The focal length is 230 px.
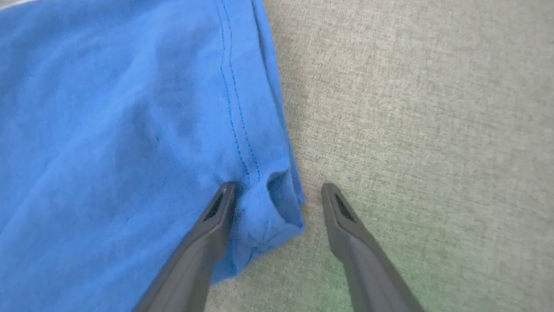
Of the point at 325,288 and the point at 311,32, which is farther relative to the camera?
the point at 311,32

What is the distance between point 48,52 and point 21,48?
13mm

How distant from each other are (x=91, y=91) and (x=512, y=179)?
194 millimetres

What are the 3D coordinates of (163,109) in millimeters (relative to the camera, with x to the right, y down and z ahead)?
(-47, -19, 98)

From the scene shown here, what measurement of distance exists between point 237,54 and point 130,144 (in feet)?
0.19

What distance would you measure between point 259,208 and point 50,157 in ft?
0.31

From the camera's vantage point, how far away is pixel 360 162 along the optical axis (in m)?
0.10

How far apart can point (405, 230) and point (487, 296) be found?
4.2cm

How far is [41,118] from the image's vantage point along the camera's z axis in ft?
0.34

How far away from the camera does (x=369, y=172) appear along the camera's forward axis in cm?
10.2

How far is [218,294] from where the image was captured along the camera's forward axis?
94mm

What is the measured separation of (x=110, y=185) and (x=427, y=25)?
6.66 inches

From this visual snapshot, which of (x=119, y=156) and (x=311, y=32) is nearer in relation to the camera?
(x=119, y=156)

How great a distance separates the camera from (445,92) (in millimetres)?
111

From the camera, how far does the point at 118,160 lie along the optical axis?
93 millimetres

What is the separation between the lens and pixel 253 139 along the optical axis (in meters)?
0.10

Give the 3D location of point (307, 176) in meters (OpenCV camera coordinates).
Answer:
(0.013, 0.009, 0.103)

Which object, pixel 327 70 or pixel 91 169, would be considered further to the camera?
pixel 327 70

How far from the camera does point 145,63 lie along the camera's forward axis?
102 mm

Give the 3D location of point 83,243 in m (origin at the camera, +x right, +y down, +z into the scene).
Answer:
(-0.075, 0.034, 0.089)

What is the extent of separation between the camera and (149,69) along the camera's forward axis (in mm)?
101
